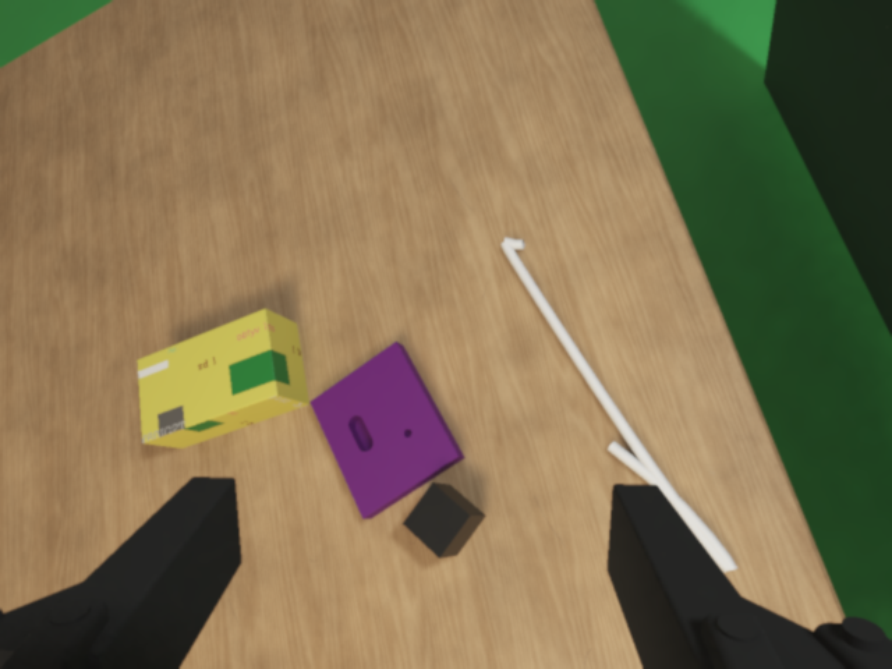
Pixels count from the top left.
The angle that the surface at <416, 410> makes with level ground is 0 deg.
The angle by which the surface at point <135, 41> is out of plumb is 90 deg.
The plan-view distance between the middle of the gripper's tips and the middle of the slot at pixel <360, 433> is 166 mm.
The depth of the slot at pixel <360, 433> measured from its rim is 9 mm.
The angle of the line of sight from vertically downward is 26 deg.
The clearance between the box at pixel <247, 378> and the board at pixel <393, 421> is 7 mm.
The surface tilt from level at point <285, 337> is 90 deg.
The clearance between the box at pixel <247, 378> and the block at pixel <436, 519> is 121 mm.
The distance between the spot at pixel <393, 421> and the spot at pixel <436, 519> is 75 mm.
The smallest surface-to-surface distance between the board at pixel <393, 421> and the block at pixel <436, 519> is 9 mm.
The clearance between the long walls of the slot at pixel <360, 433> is 11 mm.
